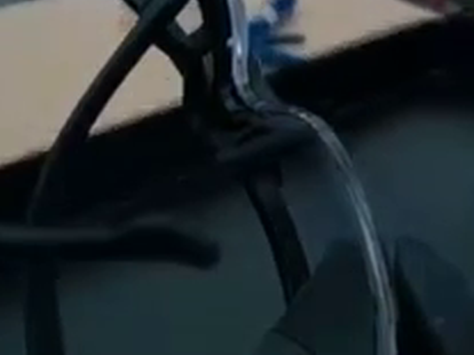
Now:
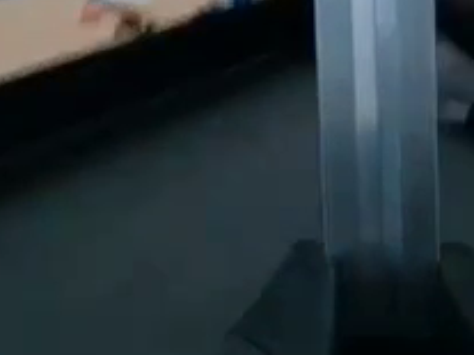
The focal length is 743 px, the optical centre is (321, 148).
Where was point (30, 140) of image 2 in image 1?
[150, 182]
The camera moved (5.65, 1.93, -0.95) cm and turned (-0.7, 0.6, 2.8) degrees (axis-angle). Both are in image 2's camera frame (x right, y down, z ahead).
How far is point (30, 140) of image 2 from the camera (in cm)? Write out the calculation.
Same point in image 1: (150, 182)
Lens distortion: small
Corrected for the turn = (150, 182) rotated by (0.7, -0.6, -2.8) degrees = (144, 182)
Shift in x = 144 - 30 = 114 px
Pixels from centre = 144 - 321 = -177 px
Depth = (focal length * move right - pixels from centre * move ahead) / shift = (743 * 5.65 - (-177) * (-0.95)) / 114 = (4197.95 - 168.15) / 114 = 4029.8 / 114 = 35.3 cm
